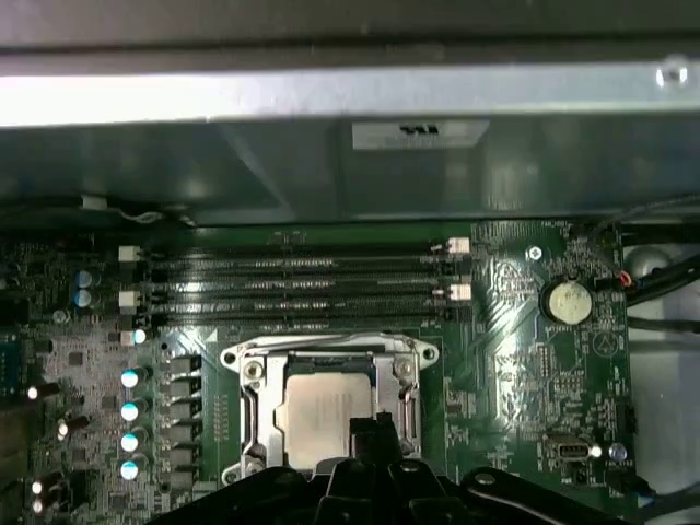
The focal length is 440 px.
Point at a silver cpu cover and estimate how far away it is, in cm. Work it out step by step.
Pixel: (304, 383)
Endpoints: (241, 409), (419, 405)
Size in pixels = sqrt((419 - 241)**2 + (409 - 405)**2) = 178 px
Real size ~ 8.2 cm
Depth = focal length * real size / size in pixels = 440 * 8.2 / 178 = 20.3 cm
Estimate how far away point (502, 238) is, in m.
0.208
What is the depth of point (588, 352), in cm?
20.5
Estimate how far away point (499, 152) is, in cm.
11.2
